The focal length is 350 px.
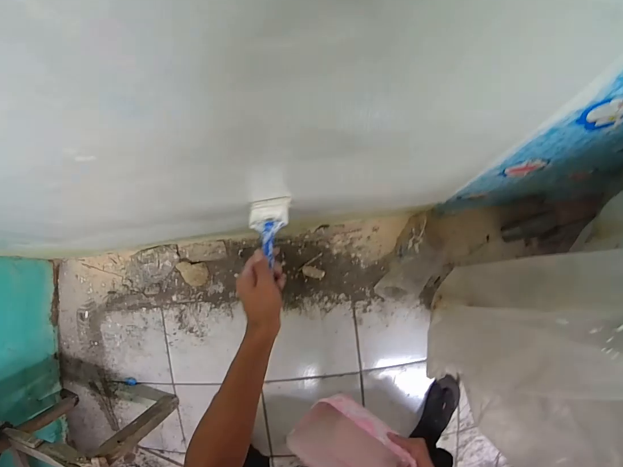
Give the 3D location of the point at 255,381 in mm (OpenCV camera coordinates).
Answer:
(-77, 212, 469)

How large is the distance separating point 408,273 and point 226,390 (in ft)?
2.012

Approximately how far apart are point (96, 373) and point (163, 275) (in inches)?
20.34

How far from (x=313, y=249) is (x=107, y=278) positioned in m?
0.736

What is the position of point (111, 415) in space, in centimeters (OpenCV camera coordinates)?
(-73.9, 70.5, 104.5)

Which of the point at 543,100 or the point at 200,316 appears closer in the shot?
the point at 543,100

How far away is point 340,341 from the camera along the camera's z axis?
100.2 centimetres

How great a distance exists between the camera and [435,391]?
929 mm

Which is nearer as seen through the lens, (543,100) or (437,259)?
(543,100)

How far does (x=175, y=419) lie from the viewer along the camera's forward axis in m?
1.024

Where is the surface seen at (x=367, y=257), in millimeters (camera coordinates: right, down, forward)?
(166, 71, 1034)

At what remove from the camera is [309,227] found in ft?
3.414

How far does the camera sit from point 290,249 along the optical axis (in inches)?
40.98

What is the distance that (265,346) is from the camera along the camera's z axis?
0.479 metres

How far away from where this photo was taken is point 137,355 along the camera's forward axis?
1.055 m

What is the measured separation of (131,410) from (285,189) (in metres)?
1.053

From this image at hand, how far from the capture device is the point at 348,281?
102.9 cm

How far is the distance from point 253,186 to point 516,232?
2.426 feet

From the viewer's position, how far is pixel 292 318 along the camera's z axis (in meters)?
1.032

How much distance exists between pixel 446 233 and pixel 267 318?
0.697m
